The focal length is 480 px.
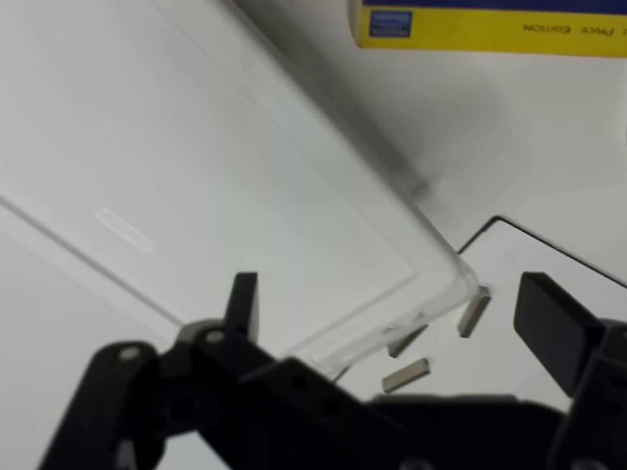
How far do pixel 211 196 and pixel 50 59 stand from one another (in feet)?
0.334

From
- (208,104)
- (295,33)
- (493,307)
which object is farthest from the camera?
(493,307)

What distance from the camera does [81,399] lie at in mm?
92

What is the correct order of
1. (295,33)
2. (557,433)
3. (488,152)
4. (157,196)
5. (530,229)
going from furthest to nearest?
(530,229)
(488,152)
(295,33)
(157,196)
(557,433)

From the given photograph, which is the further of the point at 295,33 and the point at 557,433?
the point at 295,33

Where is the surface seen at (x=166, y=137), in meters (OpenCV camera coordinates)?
(-0.077, -0.051, 0.247)

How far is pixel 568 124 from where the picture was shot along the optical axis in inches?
14.58

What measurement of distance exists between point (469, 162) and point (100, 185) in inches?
10.91

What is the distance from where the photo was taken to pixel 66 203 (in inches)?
10.70

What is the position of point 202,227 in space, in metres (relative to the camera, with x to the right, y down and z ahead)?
(-0.066, -0.004, 0.279)

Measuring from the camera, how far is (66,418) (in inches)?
3.43

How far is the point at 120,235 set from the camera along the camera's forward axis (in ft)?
0.928

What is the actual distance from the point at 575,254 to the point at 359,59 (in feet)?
0.879

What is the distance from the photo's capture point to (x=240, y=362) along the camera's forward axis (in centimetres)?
10.5

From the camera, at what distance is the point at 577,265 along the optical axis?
0.448 m

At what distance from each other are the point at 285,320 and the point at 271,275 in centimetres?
3.7

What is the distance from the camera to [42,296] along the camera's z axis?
0.494 m

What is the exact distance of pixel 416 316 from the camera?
1.046 ft

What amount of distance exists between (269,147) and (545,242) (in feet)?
0.989

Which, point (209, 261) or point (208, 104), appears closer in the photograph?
point (208, 104)

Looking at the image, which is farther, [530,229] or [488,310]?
[488,310]

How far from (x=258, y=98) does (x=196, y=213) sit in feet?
0.261

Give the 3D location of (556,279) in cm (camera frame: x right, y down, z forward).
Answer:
(22.7, 4.1, 45.8)
